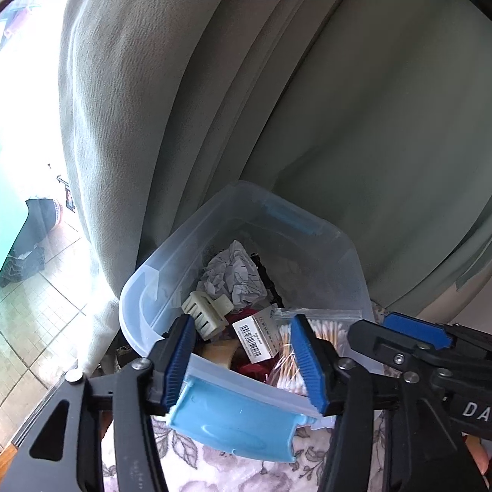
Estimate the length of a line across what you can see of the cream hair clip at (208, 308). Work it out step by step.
Actual size ≈ 5.1 cm
Edge pixels: (196, 290), (223, 329)
Size in the image = √((223 − 196)² + (329 − 290)²) = 47 px
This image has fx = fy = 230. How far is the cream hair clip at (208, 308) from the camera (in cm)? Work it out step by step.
Depth = focal length × actual size ÷ size in the image = 230 × 5.1 ÷ 47 = 25.0 cm
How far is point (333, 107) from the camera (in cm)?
25.6
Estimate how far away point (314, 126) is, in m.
0.285
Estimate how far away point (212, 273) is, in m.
0.273
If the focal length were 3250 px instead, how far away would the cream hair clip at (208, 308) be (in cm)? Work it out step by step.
Depth = focal length × actual size ÷ size in the image = 3250 × 5.1 ÷ 47 = 352.7 cm
